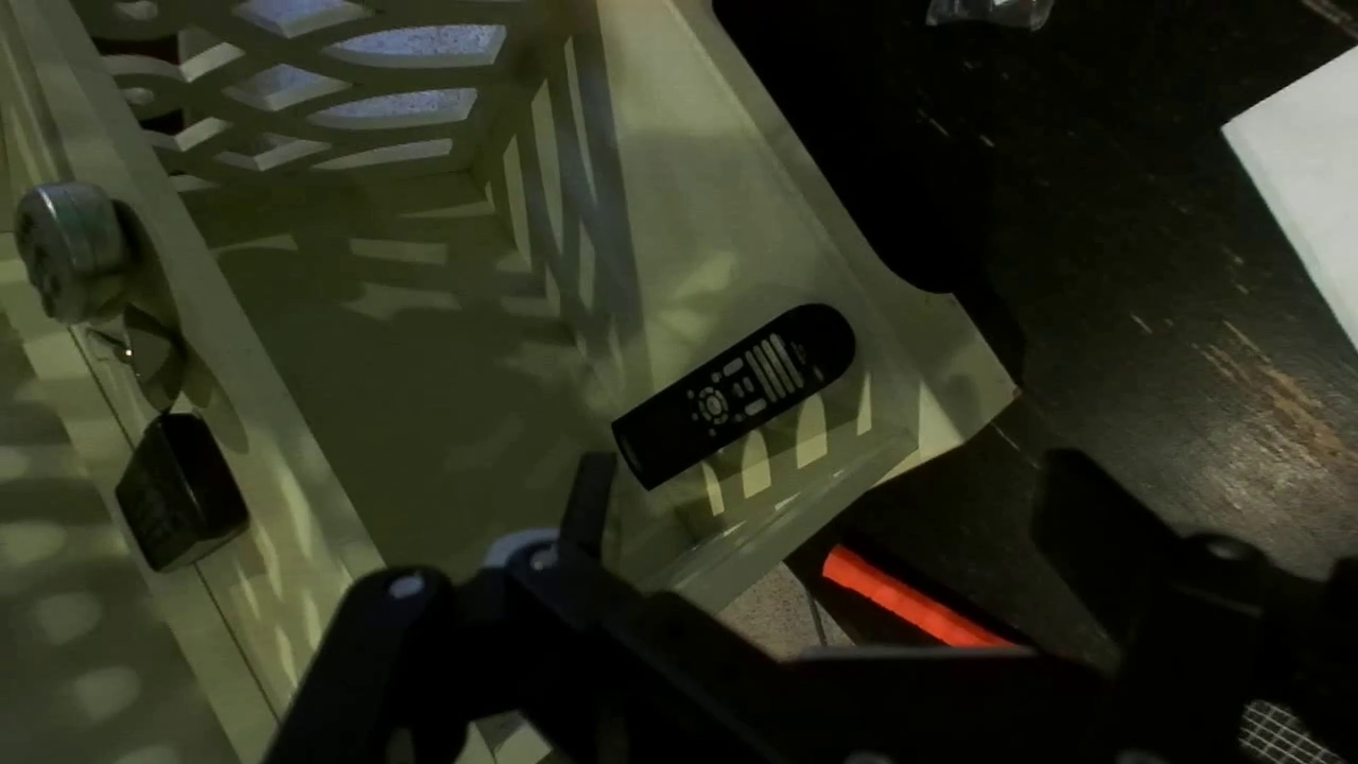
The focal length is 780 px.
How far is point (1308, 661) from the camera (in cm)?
11.2
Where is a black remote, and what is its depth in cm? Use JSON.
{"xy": [732, 394], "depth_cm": 51.5}
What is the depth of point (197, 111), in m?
0.456
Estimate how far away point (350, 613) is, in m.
0.103
